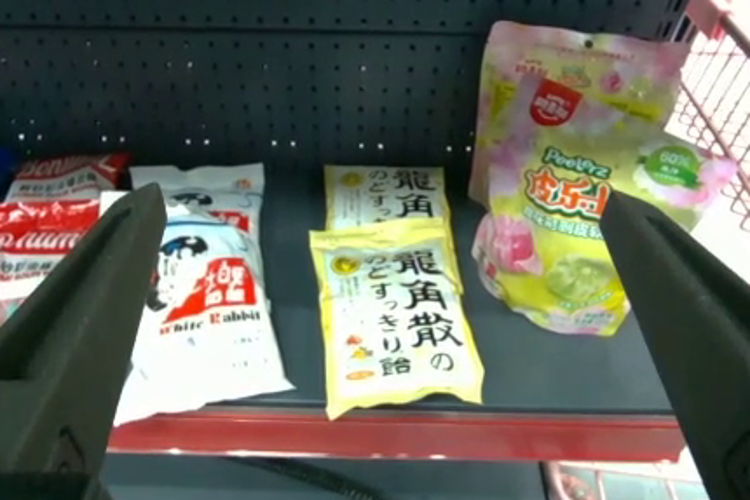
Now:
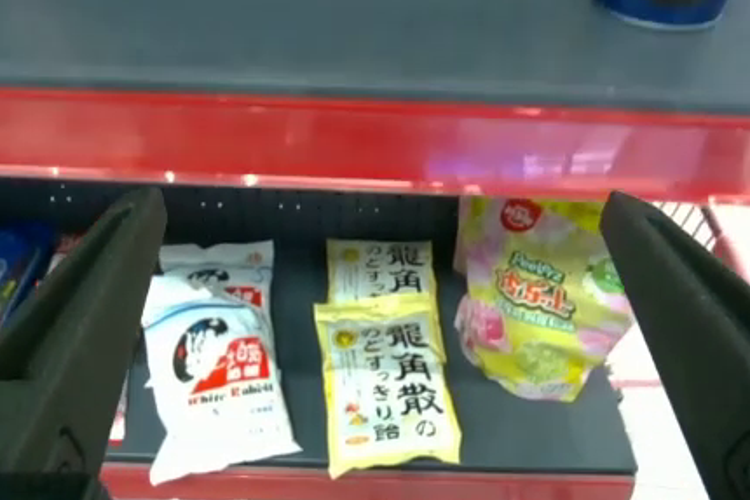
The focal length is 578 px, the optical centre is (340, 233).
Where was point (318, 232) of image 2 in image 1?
[314, 156]
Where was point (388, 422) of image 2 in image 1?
[396, 355]
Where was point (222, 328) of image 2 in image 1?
[201, 247]
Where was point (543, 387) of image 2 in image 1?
[578, 317]
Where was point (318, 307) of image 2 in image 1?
[314, 234]
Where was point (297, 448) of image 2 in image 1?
[289, 386]
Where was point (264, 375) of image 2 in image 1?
[250, 301]
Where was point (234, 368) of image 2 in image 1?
[214, 291]
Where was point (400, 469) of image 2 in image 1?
[411, 409]
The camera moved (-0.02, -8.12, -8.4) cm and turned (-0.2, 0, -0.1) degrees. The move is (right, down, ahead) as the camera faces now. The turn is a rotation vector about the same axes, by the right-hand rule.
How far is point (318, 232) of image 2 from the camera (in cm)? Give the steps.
Same point in image 1: (314, 156)
Lens distortion: small
With the camera's turn undone = (314, 156) rotated by (0.2, 0, 0.1) degrees = (314, 154)
Shift in y = 154 - 232 = -78 px
Pixels from centre = 154 - 233 = -79 px
Depth = (focal length * move down - pixels from centre * move ahead) / shift = (578 * (-8.12) - (-79) * (-8.4)) / (-78) = (-4693.36 - 663.6) / (-78) = -5356.96 / (-78) = 68.7 cm
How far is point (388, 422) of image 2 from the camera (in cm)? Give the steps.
Same point in image 1: (396, 355)
Lens distortion: small
With the camera's turn undone = (396, 355) rotated by (0.2, 0, 0.1) degrees = (396, 353)
Shift in y = 353 - 422 = -69 px
Pixels from centre = 353 - 233 = 120 px
Depth = (focal length * move down - pixels from centre * move ahead) / shift = (578 * (-8.12) - 120 * (-8.4)) / (-69) = (-4693.36 - (-1008)) / (-69) = -3685.36 / (-69) = 53.4 cm
